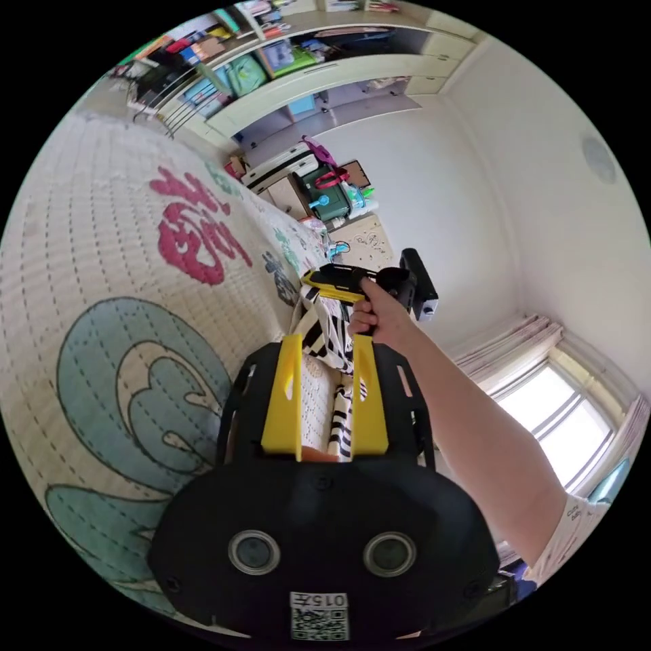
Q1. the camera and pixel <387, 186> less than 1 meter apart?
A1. nope

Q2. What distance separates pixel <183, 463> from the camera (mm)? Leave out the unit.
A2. 68

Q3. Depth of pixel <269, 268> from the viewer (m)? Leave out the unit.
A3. 0.284

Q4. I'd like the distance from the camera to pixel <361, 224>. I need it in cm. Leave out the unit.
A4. 220.9

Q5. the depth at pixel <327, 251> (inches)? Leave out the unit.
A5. 62.4

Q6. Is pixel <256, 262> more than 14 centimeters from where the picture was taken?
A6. yep

